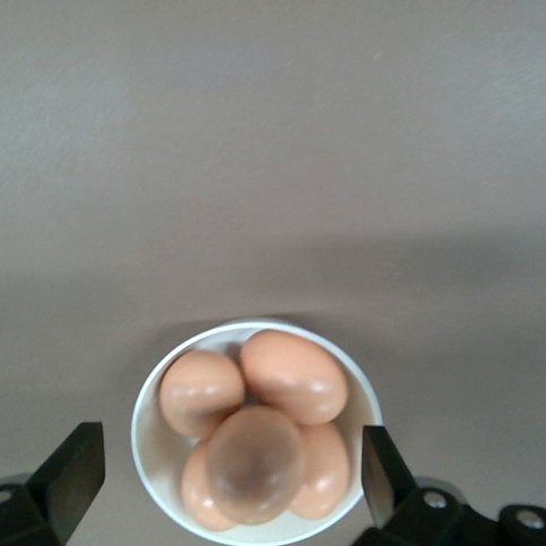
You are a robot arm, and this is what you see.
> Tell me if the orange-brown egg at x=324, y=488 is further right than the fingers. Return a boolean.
true
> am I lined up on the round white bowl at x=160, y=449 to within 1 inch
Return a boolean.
false
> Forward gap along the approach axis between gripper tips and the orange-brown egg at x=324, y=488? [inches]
1.0
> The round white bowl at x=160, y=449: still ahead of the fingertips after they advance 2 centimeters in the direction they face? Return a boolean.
true
